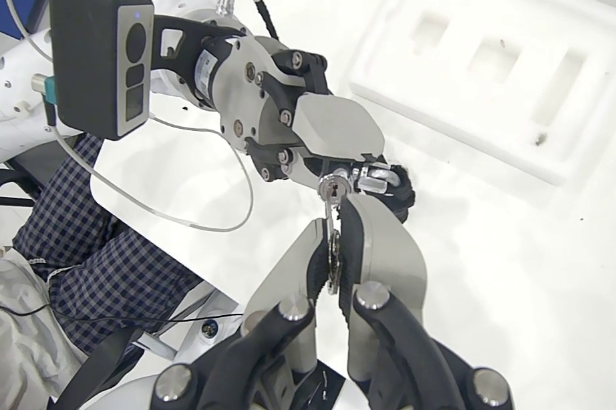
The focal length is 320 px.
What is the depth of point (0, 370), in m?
0.55
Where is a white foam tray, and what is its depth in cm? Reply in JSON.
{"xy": [515, 65], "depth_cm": 38.4}
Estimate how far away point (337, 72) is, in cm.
47.4
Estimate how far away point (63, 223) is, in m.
0.67
